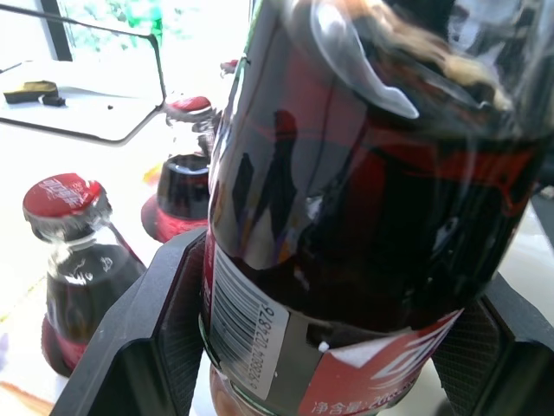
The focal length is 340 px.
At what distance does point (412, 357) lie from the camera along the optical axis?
6.1cm

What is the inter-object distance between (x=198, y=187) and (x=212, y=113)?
44 mm

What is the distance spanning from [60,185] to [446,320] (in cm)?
13.9

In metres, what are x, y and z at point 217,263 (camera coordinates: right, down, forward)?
(-0.011, 0.010, 0.061)

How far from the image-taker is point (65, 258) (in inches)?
5.76

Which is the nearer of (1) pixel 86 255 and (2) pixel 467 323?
(2) pixel 467 323

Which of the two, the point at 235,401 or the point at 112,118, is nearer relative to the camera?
the point at 235,401

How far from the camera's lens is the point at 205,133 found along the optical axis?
0.197 meters

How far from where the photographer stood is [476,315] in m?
0.065

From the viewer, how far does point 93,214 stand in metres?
0.134

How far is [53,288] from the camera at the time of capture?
0.502ft

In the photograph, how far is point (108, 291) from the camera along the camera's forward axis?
0.156 m

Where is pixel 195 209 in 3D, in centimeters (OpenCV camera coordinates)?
(-5.0, 0.0, 21.1)

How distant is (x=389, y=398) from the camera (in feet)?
0.221

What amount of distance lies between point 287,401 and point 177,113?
0.514ft

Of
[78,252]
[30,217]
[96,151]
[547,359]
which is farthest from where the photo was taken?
[96,151]

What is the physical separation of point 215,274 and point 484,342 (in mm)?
51

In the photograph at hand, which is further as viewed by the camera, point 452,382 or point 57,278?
point 57,278

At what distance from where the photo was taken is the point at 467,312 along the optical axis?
67mm

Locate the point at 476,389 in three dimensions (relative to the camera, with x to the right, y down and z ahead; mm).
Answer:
(38, 34, 64)

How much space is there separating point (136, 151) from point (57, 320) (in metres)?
0.327

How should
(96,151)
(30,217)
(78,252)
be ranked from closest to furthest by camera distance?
(30,217)
(78,252)
(96,151)
